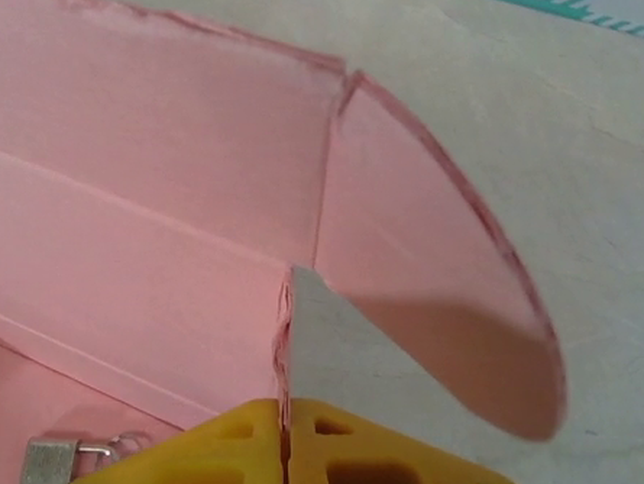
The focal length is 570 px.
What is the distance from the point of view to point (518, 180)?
0.301 m

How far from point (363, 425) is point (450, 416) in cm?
16.6

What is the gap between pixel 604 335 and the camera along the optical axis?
26.4cm

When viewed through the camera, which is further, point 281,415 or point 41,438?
point 41,438

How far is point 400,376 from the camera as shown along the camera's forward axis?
0.789ft

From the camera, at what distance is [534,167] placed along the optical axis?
0.307 metres

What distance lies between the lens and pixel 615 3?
0.382 m

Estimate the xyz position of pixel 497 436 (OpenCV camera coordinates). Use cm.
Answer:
(6.9, 7.7, 23.4)

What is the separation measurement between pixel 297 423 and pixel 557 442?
0.192 m

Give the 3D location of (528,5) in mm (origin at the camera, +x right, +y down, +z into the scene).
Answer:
(139, -159, 386)

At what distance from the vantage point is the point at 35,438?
19.9cm

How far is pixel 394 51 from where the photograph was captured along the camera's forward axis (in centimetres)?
33.7

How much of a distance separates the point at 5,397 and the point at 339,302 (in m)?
0.139

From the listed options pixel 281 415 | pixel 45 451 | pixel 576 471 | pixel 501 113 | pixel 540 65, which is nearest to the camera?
pixel 281 415

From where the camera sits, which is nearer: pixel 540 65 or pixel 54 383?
pixel 54 383

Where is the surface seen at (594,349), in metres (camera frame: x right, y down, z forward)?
(0.118, 0.047, 0.260)

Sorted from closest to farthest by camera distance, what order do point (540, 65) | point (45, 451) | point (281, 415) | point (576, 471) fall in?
point (281, 415) → point (45, 451) → point (576, 471) → point (540, 65)

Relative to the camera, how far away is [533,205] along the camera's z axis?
0.294 meters

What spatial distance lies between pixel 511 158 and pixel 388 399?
0.149 metres

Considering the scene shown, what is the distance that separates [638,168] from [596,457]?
0.160 metres

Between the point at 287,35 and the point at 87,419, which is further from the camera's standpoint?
the point at 287,35

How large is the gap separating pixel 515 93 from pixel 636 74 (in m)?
0.084

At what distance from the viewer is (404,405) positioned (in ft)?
0.771
